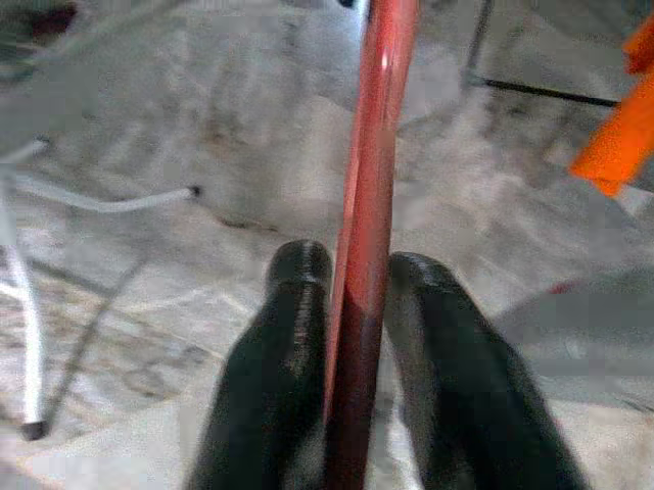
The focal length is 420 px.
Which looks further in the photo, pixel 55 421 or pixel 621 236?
pixel 621 236

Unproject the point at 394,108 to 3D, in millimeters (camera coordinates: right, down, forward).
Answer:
(15, -32, 99)

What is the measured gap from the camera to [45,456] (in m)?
0.708

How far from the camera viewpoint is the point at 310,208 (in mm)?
972

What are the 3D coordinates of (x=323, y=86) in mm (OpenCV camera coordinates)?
(-24, -460, 1224)

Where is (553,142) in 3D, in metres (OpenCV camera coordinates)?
(0.576, -0.261, 1.083)

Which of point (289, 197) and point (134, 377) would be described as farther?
point (289, 197)

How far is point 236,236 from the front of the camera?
936 millimetres

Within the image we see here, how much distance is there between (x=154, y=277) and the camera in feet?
2.913

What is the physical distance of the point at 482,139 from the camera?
3.577ft

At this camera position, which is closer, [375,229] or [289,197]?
[375,229]

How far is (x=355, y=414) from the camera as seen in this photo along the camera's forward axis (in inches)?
2.91

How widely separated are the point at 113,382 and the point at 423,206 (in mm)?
735

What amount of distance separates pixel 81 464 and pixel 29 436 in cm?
10.8

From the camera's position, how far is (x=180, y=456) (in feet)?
2.322

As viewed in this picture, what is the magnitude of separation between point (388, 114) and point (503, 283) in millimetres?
845

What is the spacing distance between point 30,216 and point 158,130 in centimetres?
37.4

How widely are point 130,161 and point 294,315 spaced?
113.2 centimetres

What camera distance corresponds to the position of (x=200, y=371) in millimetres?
785

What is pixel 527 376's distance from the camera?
61 mm

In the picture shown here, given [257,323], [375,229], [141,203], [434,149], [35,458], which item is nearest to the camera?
[257,323]

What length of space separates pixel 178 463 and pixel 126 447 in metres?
0.098

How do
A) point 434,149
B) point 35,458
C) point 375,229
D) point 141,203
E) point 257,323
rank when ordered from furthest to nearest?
1. point 434,149
2. point 141,203
3. point 35,458
4. point 375,229
5. point 257,323
